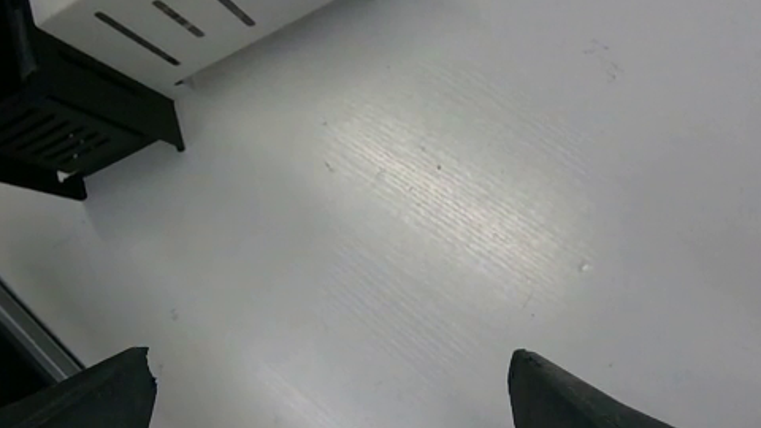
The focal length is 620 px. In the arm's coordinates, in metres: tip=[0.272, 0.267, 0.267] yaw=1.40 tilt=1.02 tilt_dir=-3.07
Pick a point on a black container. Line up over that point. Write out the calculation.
Black container: at (16, 110)
Where the gripper would land: (498, 355)
Offset right in the picture ≈ -0.255 m
Offset up in the picture ≈ 0.144 m
Picture right, in the arm's axes = (cos(yaw), sin(yaw)) = (cos(1.40), sin(1.40)) = (0.170, 0.985)
Picture up, in the arm's axes = (-sin(yaw), cos(yaw)) = (-0.985, 0.170)
Move = offset right × picture right + offset up × picture up = -0.255 × (0.170, 0.985) + 0.144 × (-0.985, 0.170) = (-0.185, -0.227) m
Goal = tip + move = (0.272, 0.267) + (-0.185, -0.227) = (0.087, 0.040) m
Length of the move = √((-0.185)² + (-0.227)²) = 0.293 m
Lined up before moving (within 0.02 m)? 0.293 ≥ 0.02, so no
